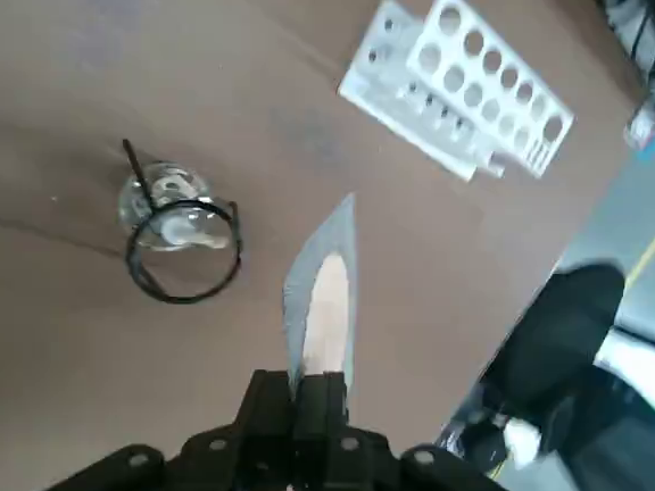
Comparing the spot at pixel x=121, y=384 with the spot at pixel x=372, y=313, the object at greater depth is the spot at pixel x=372, y=313.
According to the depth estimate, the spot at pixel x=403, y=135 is 50 centimeters from the camera.
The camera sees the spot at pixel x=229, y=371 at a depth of 52 centimeters.
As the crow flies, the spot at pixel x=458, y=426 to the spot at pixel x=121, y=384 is 199 centimeters.
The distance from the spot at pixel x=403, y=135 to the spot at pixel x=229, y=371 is 34 centimeters.
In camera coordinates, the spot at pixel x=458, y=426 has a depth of 210 centimeters.
